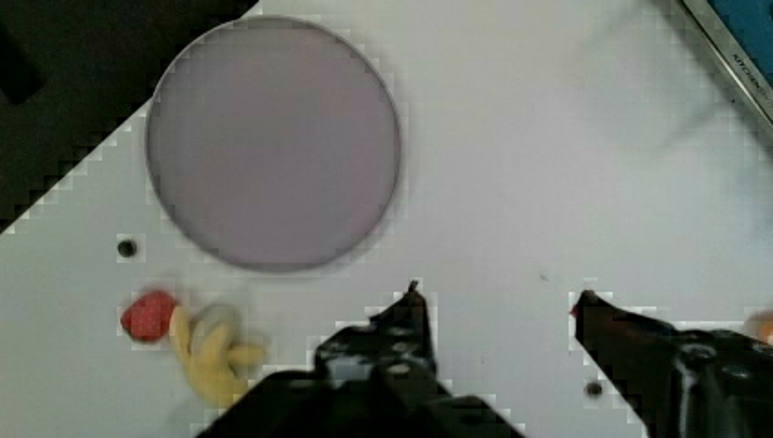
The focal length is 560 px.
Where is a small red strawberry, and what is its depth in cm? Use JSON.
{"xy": [144, 316], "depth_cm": 54.5}
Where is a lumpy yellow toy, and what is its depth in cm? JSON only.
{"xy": [214, 351], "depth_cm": 53.4}
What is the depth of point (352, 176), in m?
0.548
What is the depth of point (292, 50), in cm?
53.6
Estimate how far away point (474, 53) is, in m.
0.565
